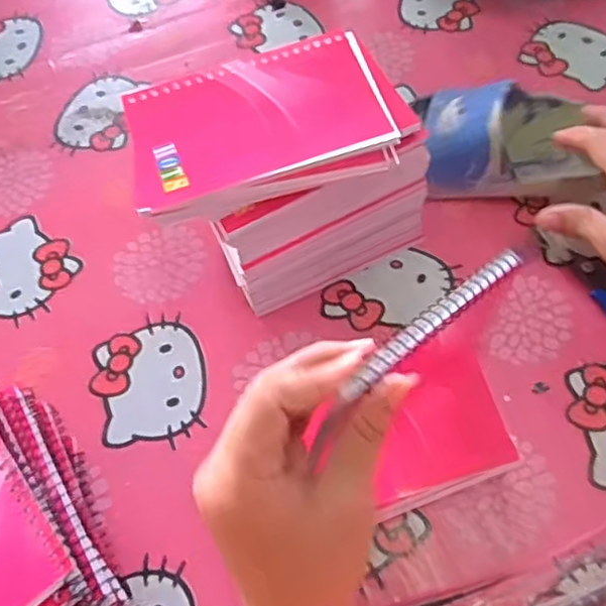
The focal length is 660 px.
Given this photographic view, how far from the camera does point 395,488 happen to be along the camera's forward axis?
386 millimetres

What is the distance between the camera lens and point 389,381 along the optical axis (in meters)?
0.272

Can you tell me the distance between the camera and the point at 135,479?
0.420 meters

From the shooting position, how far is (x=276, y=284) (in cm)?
43.6

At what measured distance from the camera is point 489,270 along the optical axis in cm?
31.7

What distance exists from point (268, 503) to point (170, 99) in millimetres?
219

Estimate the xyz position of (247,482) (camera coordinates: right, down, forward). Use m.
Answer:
(-0.020, 0.064, 0.251)

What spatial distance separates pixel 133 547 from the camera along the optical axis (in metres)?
0.402

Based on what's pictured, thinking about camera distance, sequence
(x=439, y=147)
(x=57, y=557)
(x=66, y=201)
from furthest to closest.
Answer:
1. (x=66, y=201)
2. (x=439, y=147)
3. (x=57, y=557)

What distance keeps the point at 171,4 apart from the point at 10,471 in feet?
1.494

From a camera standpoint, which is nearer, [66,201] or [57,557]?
[57,557]

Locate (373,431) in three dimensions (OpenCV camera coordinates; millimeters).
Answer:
(29, 50, 270)

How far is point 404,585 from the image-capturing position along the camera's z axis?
38.2 centimetres

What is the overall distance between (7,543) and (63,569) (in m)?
0.030

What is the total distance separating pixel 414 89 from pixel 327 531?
38.8 cm

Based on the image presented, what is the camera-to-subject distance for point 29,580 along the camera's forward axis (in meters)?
0.315

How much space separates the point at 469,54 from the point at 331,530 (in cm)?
43.3

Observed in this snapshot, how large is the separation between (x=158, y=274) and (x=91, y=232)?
68 mm

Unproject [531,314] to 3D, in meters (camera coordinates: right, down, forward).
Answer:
(0.155, 0.006, 0.443)

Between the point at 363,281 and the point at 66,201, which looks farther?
the point at 66,201

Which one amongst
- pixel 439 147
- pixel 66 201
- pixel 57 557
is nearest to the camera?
pixel 57 557

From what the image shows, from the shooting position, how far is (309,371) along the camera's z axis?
0.870ft
